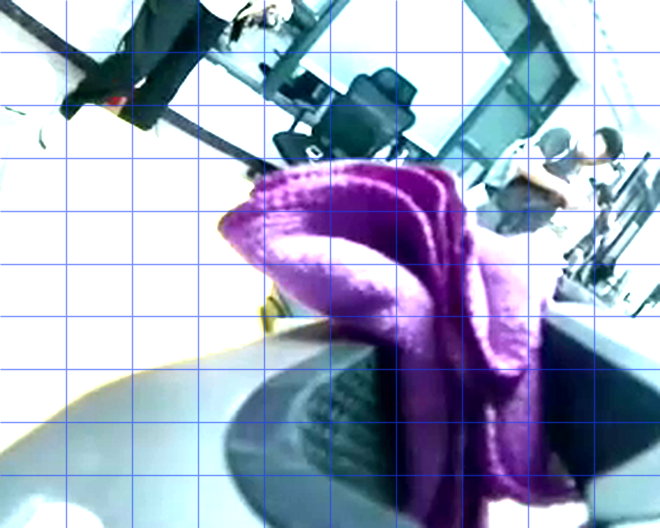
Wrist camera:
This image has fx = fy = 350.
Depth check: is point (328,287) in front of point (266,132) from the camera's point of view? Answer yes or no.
yes
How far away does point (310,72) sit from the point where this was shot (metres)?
The camera is 2.36m from point (310,72).
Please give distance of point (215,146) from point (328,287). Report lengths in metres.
approx 2.35m
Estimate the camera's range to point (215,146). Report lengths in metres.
That's 2.21m.
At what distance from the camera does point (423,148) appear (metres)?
Estimated at 2.93m.
